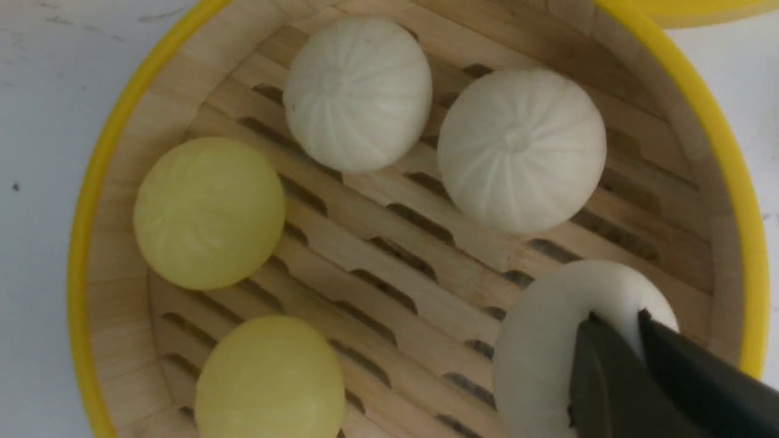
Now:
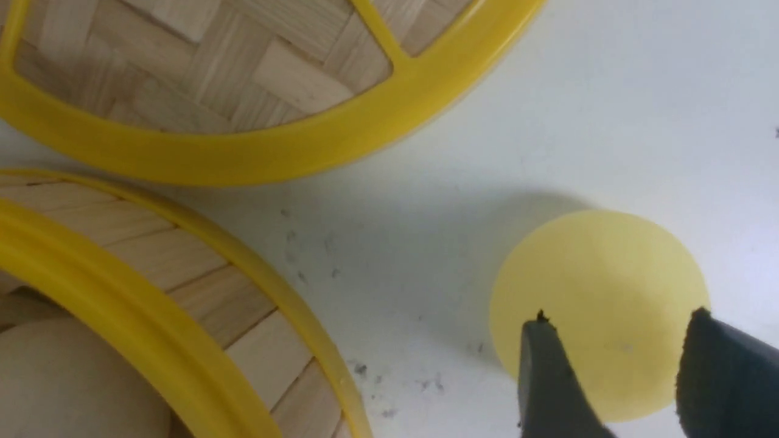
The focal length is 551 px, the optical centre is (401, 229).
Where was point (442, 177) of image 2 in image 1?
out of view
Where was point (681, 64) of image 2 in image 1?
out of view
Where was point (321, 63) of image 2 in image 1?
out of view
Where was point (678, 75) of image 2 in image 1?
out of view
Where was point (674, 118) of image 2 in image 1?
out of view
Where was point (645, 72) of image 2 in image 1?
out of view
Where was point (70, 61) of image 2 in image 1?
out of view
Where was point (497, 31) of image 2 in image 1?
out of view
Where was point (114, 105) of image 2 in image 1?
out of view
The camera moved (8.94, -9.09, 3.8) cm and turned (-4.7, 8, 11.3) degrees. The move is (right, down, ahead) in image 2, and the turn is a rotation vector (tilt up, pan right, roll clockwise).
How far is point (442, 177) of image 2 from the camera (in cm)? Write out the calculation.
Same point in image 1: out of view, so can't triangulate
Depth by eye: about 16.2 cm
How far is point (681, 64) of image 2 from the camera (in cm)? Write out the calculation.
Same point in image 1: out of view, so can't triangulate
Depth by eye: about 15.0 cm
